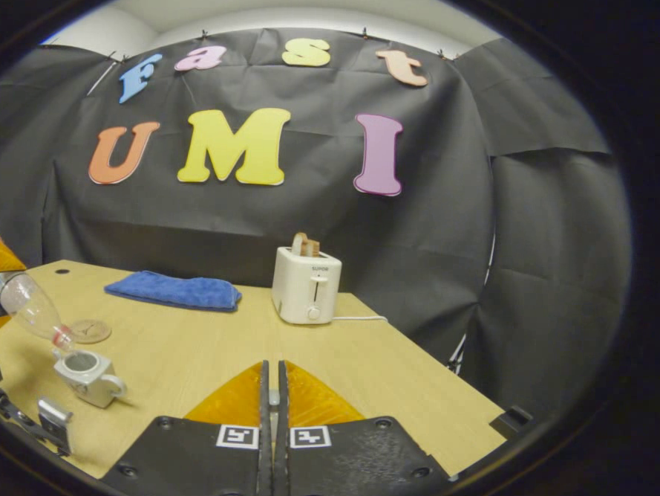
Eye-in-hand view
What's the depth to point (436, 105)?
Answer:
Approx. 694 millimeters.
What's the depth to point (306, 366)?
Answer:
Approx. 341 millimeters.
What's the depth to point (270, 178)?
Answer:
Approx. 713 millimeters.
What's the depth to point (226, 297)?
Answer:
Approx. 543 millimeters.
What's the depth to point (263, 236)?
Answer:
Approx. 717 millimeters.
